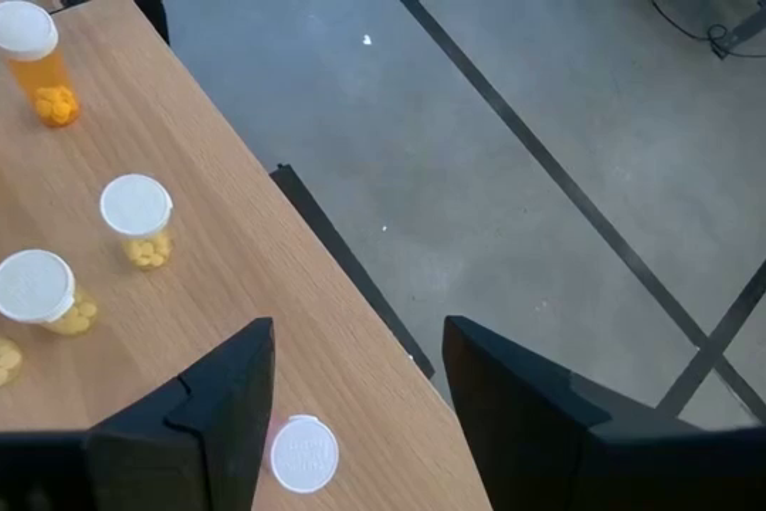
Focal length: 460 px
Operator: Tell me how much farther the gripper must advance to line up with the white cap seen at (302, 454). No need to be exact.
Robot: approximately 4 centimetres
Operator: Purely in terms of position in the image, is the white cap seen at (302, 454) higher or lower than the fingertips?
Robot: lower
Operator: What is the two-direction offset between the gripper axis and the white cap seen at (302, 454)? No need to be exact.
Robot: 2 centimetres to the left and 7 centimetres down
